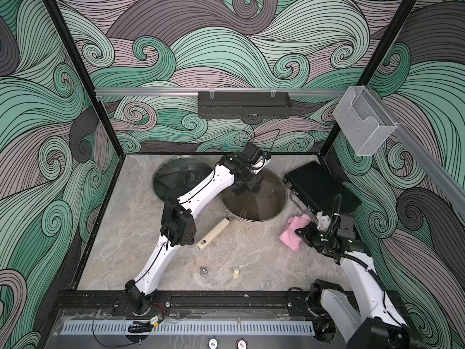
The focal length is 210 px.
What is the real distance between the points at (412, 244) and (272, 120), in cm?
74.3
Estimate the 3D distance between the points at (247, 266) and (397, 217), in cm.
58.5
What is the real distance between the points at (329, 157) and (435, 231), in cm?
62.7
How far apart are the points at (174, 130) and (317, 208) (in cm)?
81.0
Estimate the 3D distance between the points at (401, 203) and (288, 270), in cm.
47.4
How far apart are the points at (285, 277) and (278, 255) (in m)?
0.082
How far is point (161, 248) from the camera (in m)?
0.617
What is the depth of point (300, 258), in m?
0.858
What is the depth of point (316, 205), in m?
0.949
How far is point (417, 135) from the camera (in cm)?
70.4
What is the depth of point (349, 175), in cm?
105.3
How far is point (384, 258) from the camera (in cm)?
84.0
